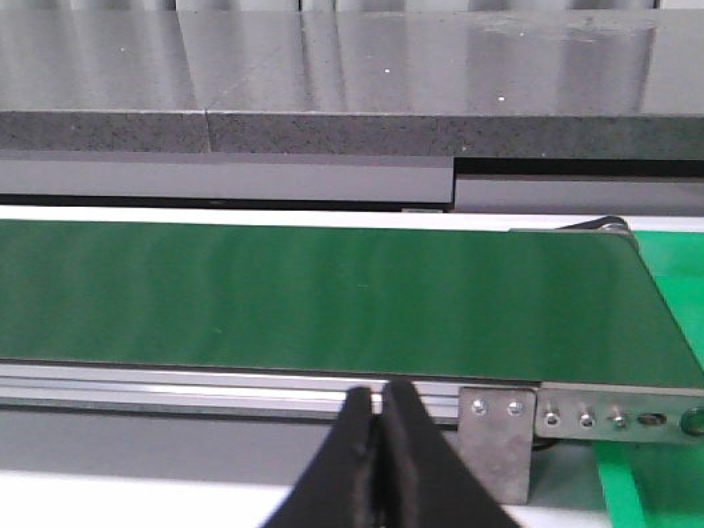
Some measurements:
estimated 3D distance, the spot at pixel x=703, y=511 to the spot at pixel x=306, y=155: 423mm
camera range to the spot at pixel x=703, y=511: 308mm
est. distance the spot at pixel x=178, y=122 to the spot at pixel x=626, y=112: 392mm
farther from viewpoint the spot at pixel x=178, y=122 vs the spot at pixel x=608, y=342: the spot at pixel x=178, y=122
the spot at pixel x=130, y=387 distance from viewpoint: 321mm
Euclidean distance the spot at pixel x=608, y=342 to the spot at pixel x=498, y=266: 87mm
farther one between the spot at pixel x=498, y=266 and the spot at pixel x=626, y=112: the spot at pixel x=626, y=112
